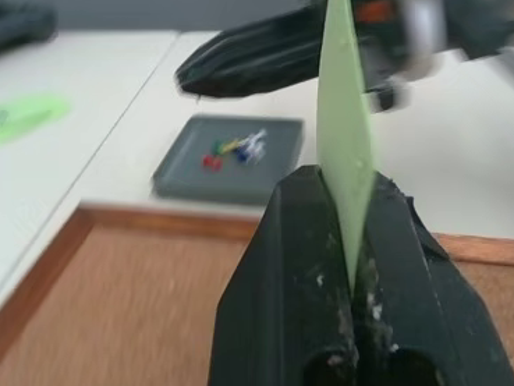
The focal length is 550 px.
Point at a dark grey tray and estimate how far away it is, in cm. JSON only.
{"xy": [180, 174], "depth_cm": 37.4}
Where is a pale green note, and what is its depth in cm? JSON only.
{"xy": [351, 180], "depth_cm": 7.1}
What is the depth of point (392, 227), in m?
0.068
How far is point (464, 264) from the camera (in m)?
0.277
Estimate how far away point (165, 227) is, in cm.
31.3
